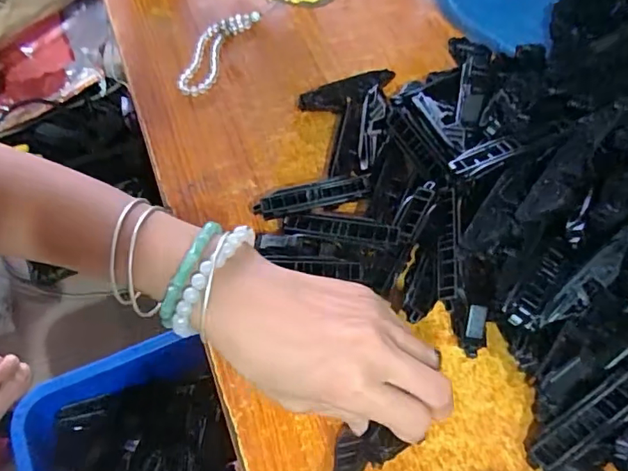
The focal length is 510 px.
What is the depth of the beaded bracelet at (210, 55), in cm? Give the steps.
Edges: (252, 10), (190, 97)
Real size ~ 9.2 cm
Size in pixels = sqrt((252 - 190)**2 + (97 - 10)**2) = 107 px
Depth = focal length * real size / size in pixels = 510 * 9.2 / 107 = 43.9 cm
